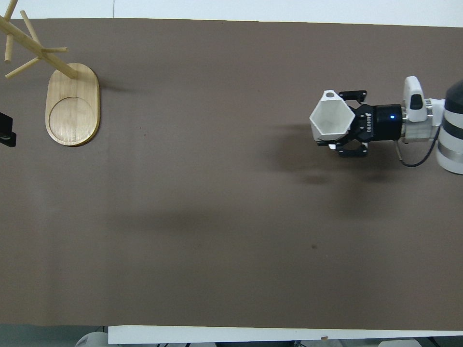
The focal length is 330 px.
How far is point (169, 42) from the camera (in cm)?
88.1
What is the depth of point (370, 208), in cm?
84.4
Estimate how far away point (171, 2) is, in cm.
88.8
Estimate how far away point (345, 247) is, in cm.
83.9
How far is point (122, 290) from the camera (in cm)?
81.6
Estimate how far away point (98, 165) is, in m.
0.845
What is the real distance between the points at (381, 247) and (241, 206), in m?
0.375
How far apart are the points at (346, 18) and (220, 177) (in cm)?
55.0
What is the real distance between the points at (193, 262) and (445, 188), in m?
0.676
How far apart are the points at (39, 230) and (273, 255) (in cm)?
59.0
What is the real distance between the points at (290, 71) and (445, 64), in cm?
41.6
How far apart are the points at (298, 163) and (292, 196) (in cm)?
8.6
